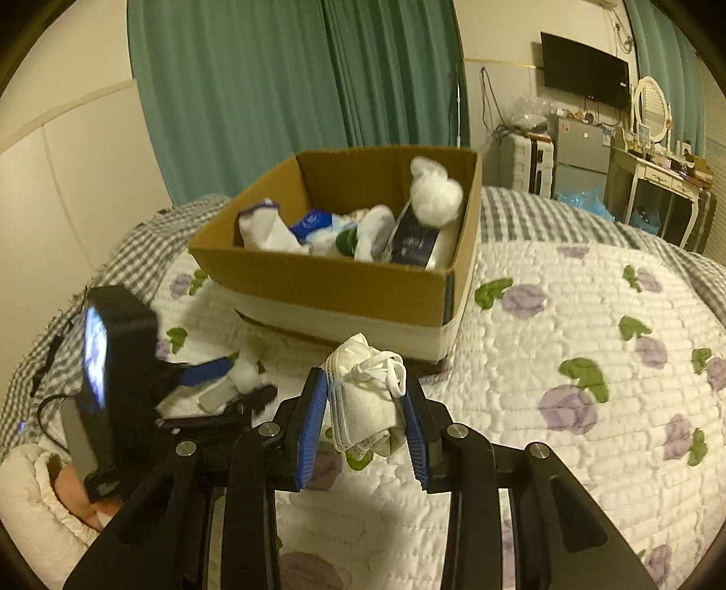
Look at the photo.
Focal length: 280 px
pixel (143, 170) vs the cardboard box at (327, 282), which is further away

pixel (143, 170)

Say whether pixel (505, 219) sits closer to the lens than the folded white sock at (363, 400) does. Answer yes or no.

no

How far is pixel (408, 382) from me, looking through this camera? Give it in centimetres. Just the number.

10.7

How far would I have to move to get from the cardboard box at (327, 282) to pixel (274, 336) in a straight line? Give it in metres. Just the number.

0.128

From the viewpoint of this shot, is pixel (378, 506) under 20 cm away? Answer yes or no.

yes

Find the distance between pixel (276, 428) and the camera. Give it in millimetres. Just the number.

76

